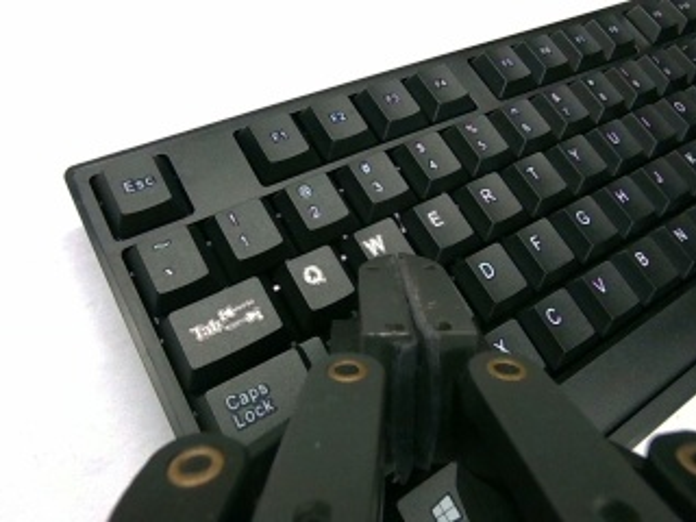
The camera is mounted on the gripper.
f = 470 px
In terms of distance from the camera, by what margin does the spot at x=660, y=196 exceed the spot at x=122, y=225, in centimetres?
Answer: 3.5 cm
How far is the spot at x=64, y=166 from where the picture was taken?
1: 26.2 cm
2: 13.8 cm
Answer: 2
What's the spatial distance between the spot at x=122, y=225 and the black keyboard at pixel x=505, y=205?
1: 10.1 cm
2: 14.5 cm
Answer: 1
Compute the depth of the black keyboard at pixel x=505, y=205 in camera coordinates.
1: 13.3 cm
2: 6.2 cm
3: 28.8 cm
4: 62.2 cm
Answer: 1
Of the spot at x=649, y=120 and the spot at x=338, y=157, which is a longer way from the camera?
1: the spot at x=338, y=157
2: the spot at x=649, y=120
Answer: 2
